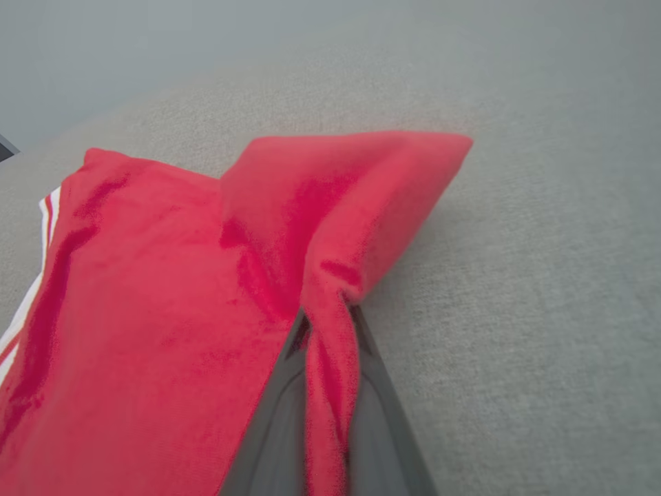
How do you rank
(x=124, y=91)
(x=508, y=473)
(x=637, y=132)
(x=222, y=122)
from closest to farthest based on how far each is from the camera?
1. (x=508, y=473)
2. (x=637, y=132)
3. (x=222, y=122)
4. (x=124, y=91)

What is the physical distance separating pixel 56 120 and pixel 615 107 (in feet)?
3.10

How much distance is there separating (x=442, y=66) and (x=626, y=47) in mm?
94

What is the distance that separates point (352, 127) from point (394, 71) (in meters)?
0.06

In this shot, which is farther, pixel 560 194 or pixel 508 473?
pixel 560 194

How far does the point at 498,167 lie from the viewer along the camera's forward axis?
0.15 meters

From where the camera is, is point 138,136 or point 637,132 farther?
point 138,136

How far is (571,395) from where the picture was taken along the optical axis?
0.10 m

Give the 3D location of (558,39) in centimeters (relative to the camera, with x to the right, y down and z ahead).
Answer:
(13.2, -12.1, 19.7)

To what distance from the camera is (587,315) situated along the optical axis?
0.11m

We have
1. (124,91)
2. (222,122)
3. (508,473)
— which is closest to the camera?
(508,473)

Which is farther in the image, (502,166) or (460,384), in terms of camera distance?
(502,166)

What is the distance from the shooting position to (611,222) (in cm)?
12.3

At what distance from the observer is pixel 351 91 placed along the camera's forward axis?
22.5cm

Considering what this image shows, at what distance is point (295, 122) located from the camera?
0.727 feet

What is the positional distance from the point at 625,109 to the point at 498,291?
4.28 inches

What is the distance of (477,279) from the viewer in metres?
0.12

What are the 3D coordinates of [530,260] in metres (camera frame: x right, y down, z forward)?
(0.071, 0.004, 0.123)

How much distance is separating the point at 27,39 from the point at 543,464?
90.8 cm

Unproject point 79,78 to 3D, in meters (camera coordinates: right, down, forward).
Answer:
(-0.498, -0.336, 0.654)

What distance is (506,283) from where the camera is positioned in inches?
4.78

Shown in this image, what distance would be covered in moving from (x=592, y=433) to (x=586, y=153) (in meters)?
0.11

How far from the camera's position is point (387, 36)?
0.27m
